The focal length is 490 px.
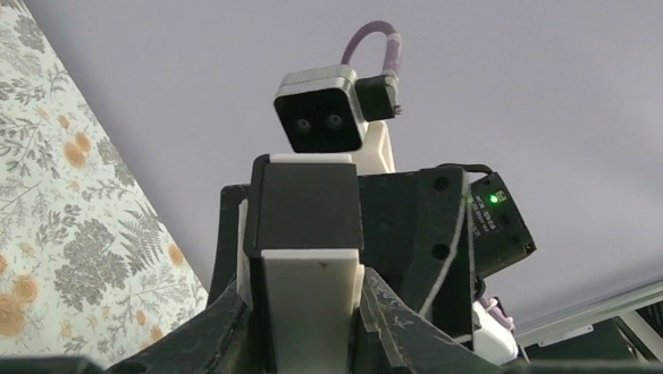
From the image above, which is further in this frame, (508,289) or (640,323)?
(640,323)

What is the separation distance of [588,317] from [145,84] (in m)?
0.875

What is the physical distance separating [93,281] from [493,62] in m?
0.653

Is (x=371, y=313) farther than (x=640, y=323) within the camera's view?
No

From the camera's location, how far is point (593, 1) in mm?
729

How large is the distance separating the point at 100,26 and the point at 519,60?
653 mm

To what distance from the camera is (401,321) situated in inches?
3.73

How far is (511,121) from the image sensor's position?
2.593 ft

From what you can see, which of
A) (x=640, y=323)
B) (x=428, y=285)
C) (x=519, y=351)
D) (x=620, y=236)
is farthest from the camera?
(x=640, y=323)

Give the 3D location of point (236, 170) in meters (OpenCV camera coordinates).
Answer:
(-0.162, -0.027, 0.835)

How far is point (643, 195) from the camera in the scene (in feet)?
2.691

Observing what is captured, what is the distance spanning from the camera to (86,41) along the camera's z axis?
2.551 ft

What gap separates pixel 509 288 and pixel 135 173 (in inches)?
27.30

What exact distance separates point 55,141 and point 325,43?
416 millimetres

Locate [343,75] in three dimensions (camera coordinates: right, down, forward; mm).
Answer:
(6, -57, 252)

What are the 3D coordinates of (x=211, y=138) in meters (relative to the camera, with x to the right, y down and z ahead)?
(-0.201, -0.080, 0.820)

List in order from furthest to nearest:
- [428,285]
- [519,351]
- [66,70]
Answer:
[66,70], [519,351], [428,285]

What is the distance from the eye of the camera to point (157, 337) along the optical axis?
685 millimetres

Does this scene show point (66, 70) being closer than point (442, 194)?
No

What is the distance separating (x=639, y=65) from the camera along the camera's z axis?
75.4cm

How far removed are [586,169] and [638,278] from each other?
241 millimetres

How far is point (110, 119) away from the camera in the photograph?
0.813 meters

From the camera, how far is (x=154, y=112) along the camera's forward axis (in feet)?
2.656
